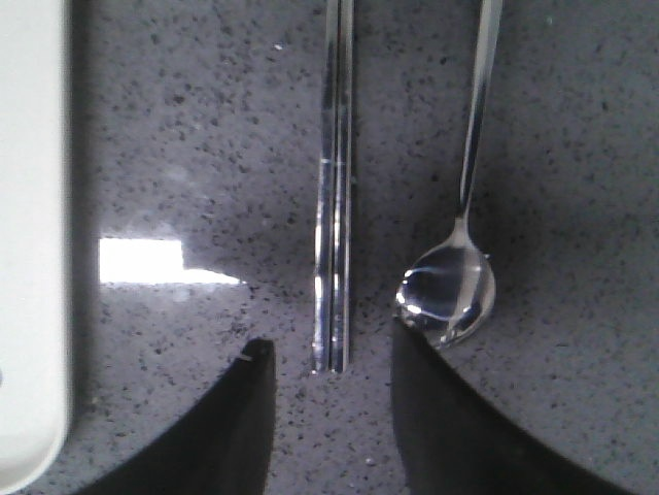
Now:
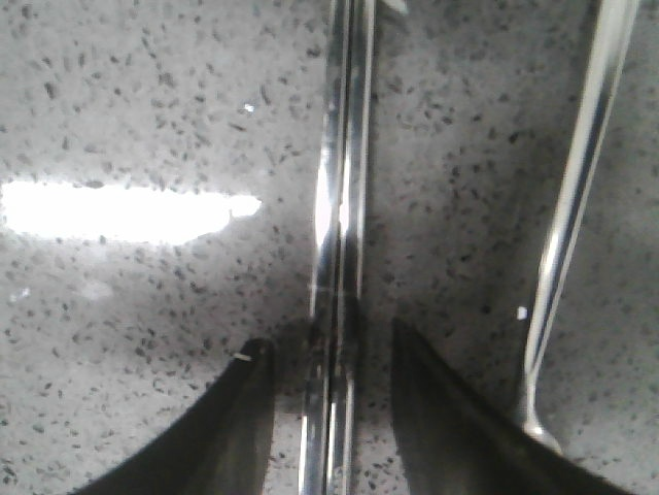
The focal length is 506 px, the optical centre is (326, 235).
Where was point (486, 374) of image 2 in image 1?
[439, 225]
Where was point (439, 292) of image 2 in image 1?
[403, 167]
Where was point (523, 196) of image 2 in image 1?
[452, 98]
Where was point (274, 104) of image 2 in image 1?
[292, 43]
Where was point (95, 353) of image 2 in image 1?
[176, 217]
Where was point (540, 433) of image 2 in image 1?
[479, 267]
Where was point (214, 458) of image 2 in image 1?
on the gripper
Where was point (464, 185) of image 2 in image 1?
[414, 92]
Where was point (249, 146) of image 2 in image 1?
[277, 71]
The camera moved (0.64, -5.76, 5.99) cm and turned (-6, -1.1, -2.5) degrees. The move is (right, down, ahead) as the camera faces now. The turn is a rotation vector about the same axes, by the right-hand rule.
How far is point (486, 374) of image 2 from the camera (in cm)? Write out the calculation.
Match in image 1: (439, 225)
Lens distortion: small
Without the rotation = (439, 225) rotated by (6, 1.1, 2.5) degrees = (452, 177)
Shift in y = 177 - 374 = -197 px
Pixels from centre = 177 - 235 = -58 px
Depth = (focal length × move down - pixels from centre × move ahead) / shift = (506 × (-5.76) - (-58) × 5.99) / (-197) = (-2914.56 - (-347.42)) / (-197) = -2567.14 / (-197) = 13.0 cm
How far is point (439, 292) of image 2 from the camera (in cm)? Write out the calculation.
Match in image 1: (403, 167)
Lens distortion: small
Without the rotation = (403, 167) rotated by (6, 1.1, 2.5) degrees = (419, 116)
Shift in y = 116 - 292 = -176 px
Pixels from centre = 116 - 235 = -119 px
Depth = (focal length × move down - pixels from centre × move ahead) / shift = (506 × (-5.76) - (-119) × 5.99) / (-176) = (-2914.56 - (-712.81)) / (-176) = -2201.75 / (-176) = 12.5 cm
